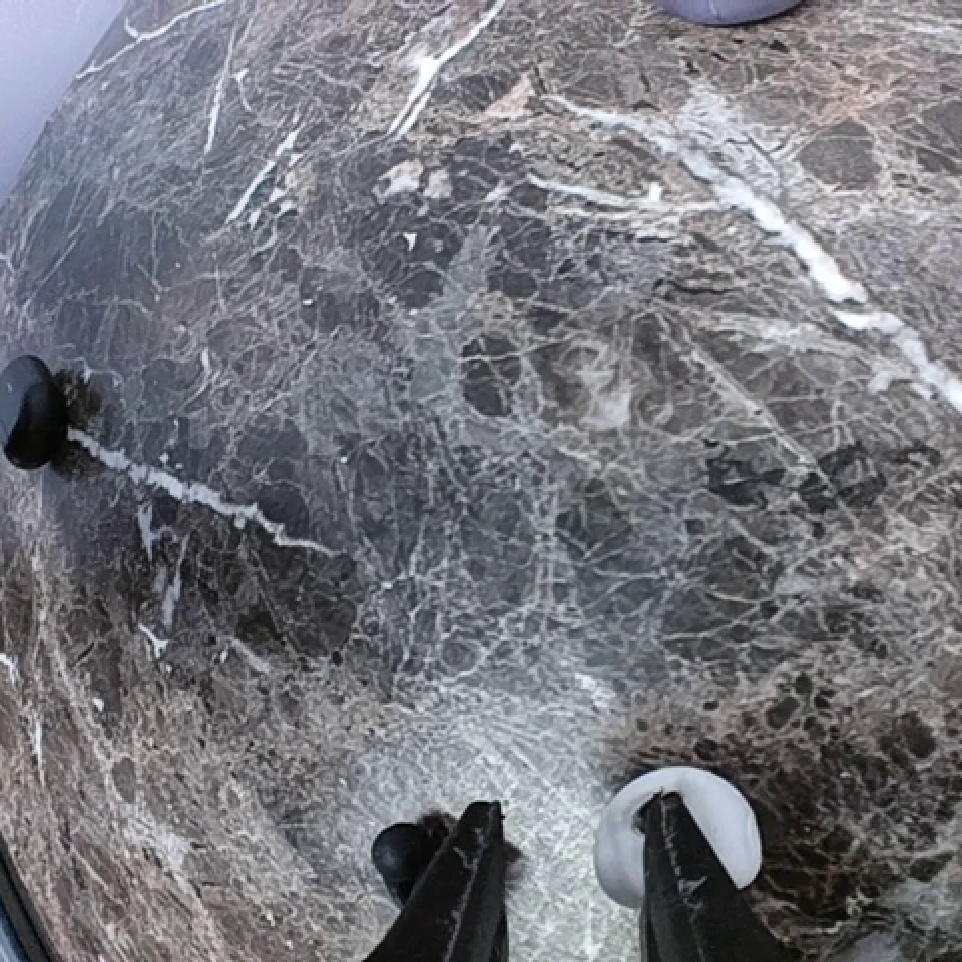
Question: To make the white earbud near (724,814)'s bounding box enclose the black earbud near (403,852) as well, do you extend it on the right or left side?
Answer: Left.

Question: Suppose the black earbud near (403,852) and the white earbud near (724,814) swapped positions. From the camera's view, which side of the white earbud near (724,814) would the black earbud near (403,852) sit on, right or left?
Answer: Right.

